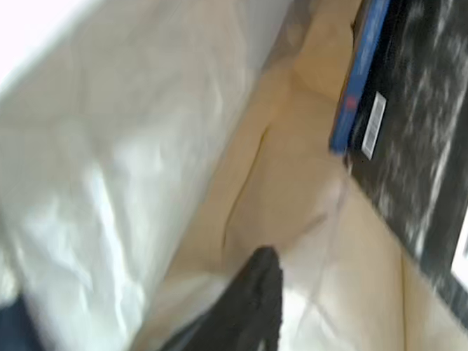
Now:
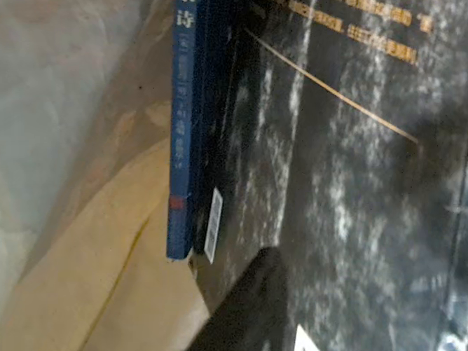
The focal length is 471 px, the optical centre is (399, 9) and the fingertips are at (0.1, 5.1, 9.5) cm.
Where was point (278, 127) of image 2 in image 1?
[461, 29]
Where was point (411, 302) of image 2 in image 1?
out of view
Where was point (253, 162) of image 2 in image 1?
[428, 63]
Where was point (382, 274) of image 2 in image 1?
out of view
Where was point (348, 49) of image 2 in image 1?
out of view
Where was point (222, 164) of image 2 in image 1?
[388, 72]
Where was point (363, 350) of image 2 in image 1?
out of view
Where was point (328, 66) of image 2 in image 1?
out of view
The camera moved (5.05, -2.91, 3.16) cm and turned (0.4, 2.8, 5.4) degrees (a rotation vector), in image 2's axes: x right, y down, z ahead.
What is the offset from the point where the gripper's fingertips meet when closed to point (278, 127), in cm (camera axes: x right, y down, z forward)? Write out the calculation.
In image 1: (461, 29)
Lens distortion: small
Without the rotation = (461, 29) rotated by (-0.4, -2.8, -5.4) degrees = (440, 27)
Disparity in x = 440 - 278 = 162 px
Pixels from centre = 440 - 399 = 41 px
Depth = (focal length * move right - pixels from centre * move ahead) / disparity = (471 * 5.05 - 41 * 3.16) / 162 = (2378.55 - 129.56) / 162 = 2248.99 / 162 = 13.9 cm
Right of the camera ≈ -3.6 cm
Down from the camera ≈ 3.2 cm
From the fingertips = (right, down, depth) - fingertips = (-3.6, 3.2, 13.9) - (0.1, 5.1, 9.5) = (-3.7, -1.9, 4.4) cm
Between the fingers? no
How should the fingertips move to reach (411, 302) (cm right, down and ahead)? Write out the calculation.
In image 1: out of view, so can't triangulate
Depth by eye ≈ 9.6 cm
Right of the camera ≈ 0.2 cm
Down from the camera ≈ 5.6 cm
From the fingertips = (right, down, depth) - fingertips = (0.2, 5.6, 9.6) - (0.1, 5.1, 9.5) = (0.1, 0.5, 0.1) cm
Between the fingers? yes
